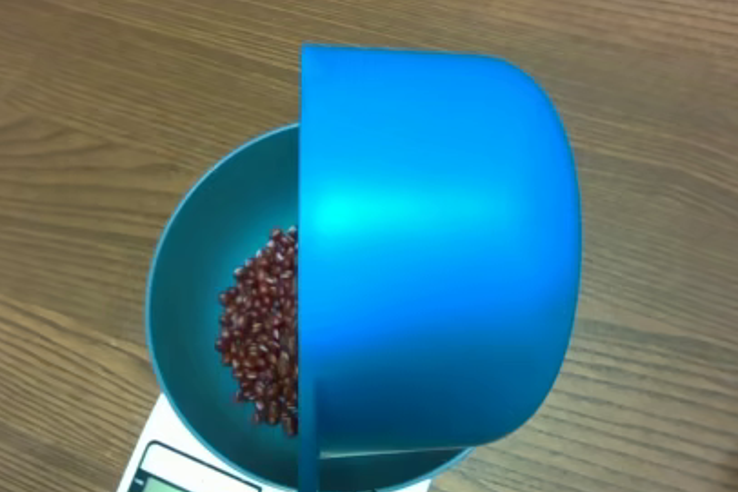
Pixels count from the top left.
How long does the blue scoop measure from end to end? 7.1 cm
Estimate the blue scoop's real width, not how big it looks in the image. 4.6 cm
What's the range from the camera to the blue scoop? 9.1 cm
